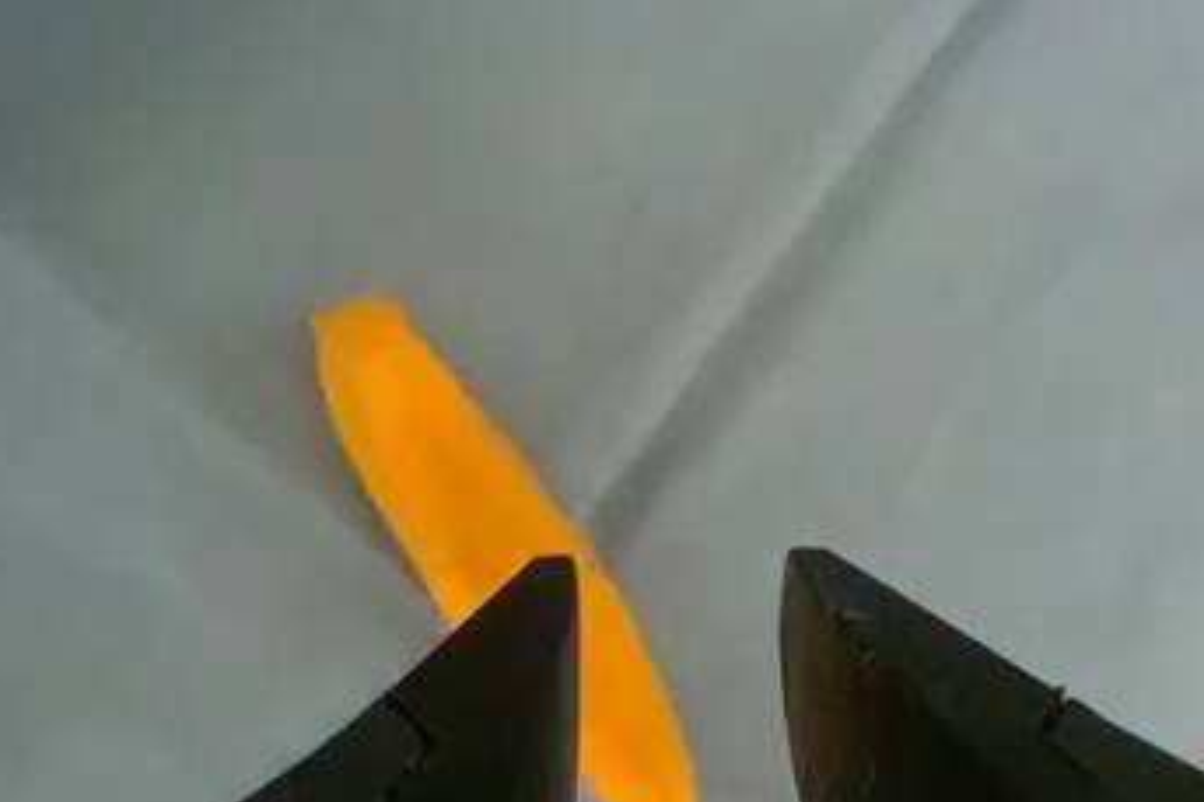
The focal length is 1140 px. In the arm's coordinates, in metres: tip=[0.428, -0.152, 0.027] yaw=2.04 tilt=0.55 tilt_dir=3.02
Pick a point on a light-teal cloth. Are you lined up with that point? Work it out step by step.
Light-teal cloth: pixel (124, 85)
Going straight down, the gripper lands at: (557, 590)
Offset right in the picture ≈ -0.051 m
Offset up in the picture ≈ 0.057 m
Picture right, in the arm's axes = (cos(yaw), sin(yaw)) = (cos(2.04), sin(2.04)) = (-0.452, 0.892)
Picture up, in the arm's axes = (-sin(yaw), cos(yaw)) = (-0.892, -0.452)
Move = offset right × picture right + offset up × picture up = -0.051 × (-0.452, 0.892) + 0.057 × (-0.892, -0.452) = (-0.028, -0.071) m
New position = tip + move = (0.428, -0.152) + (-0.028, -0.071) = (0.400, -0.223) m
Distance to move = √((-0.028)² + (-0.071)²) = 0.076 m
Lined up (within 0.02 m)? 0.076 ≥ 0.02, so no
